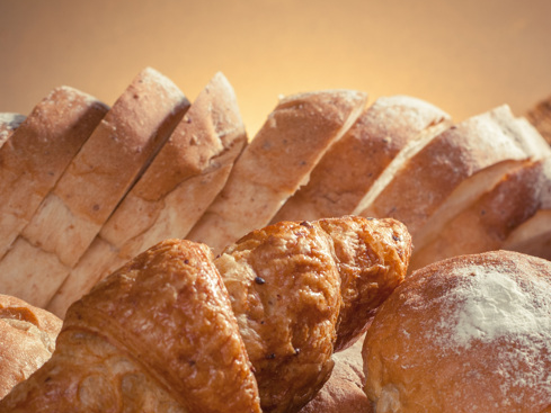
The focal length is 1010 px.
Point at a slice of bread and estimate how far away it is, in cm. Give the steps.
Position in the image: (165, 189)
Endpoints: (59, 314), (234, 92)
Size in pixels = √((234 − 59)² + (314 − 92)²) = 283 px
Physical size ≈ 10.4 cm
Depth = focal length × physical size ÷ size in pixels = 1010 × 10.4 ÷ 283 = 37.1 cm
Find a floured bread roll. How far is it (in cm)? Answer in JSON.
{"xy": [521, 378], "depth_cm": 28.1}
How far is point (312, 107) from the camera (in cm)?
36.9
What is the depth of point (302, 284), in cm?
27.1
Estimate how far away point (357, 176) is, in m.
0.371
